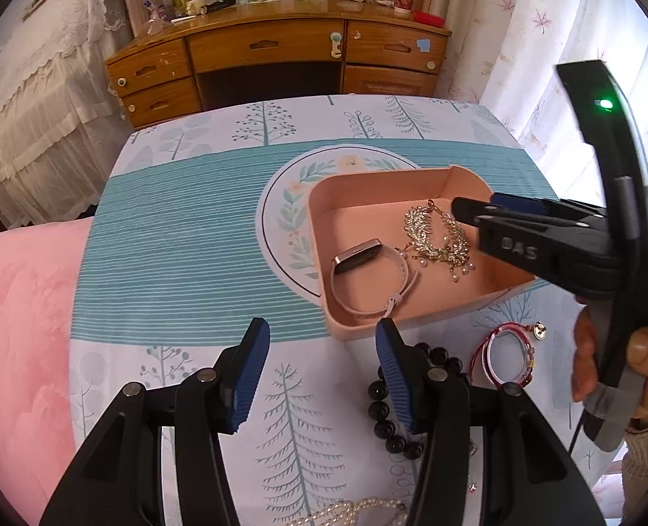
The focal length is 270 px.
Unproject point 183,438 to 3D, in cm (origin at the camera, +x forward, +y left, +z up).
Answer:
(5.1, 3.6, -4.6)

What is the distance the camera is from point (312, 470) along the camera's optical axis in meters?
0.15

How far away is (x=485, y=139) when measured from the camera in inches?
13.14

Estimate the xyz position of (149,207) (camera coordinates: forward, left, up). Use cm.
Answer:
(25.6, 20.1, 6.2)

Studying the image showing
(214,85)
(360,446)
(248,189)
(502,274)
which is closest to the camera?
(360,446)

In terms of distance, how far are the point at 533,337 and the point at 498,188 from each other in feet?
0.64

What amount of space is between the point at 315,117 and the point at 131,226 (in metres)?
0.28

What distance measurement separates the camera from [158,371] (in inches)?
7.09

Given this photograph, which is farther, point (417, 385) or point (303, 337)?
point (303, 337)

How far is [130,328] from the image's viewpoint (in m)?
0.19

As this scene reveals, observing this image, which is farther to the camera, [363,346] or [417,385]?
[363,346]

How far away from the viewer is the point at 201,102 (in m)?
0.75

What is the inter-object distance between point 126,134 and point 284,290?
3.644 ft

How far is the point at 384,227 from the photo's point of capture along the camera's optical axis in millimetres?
248

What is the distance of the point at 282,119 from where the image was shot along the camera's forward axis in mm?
329

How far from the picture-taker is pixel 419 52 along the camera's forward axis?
61.9cm

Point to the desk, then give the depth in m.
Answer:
(166, 247), 0.234 m

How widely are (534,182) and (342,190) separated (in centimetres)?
31.6
